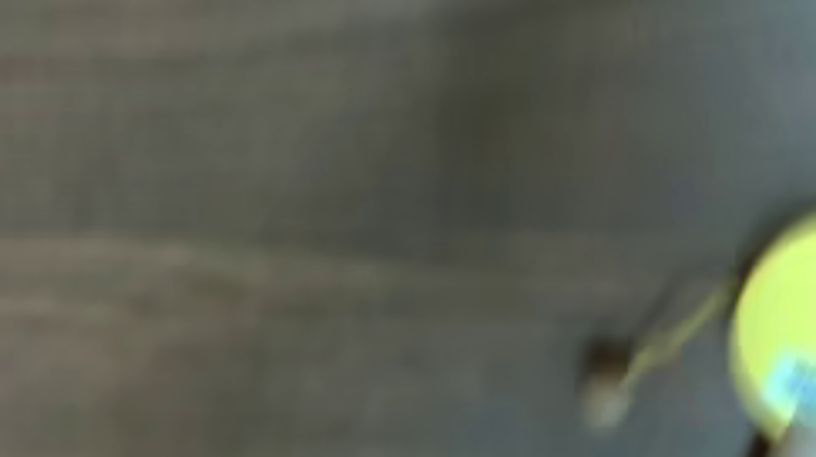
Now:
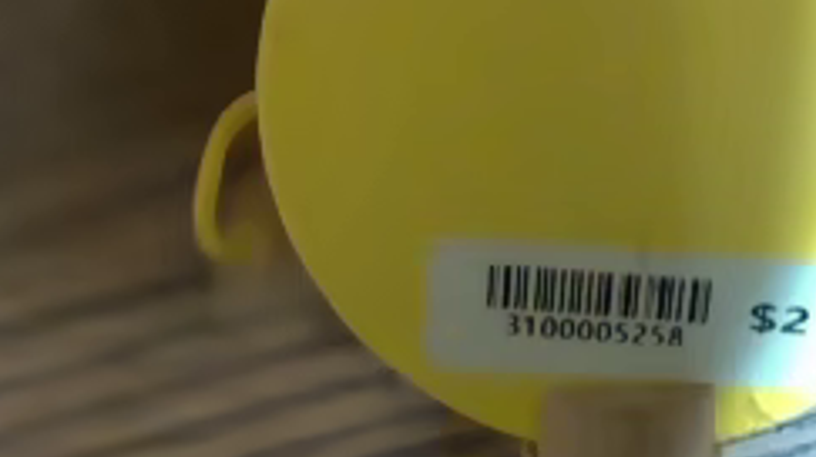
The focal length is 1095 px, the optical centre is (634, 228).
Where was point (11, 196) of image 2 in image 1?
[549, 249]
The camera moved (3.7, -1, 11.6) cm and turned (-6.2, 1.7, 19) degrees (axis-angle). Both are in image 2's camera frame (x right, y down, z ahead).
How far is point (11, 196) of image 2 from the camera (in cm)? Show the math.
In image 1: (549, 249)
Lens distortion: small
With the camera's turn undone = (549, 249) rotated by (6.2, -1.7, -19) degrees = (509, 164)
Disparity in x = 509 - 11 = 498 px
Pixels from centre = 509 - 634 = -125 px
Depth = (focal length * move right - pixels from centre * move ahead) / disparity = (1095 * 3.7 - (-125) * 11.6) / 498 = (4051.5 - (-1450)) / 498 = 5501.5 / 498 = 11.0 cm
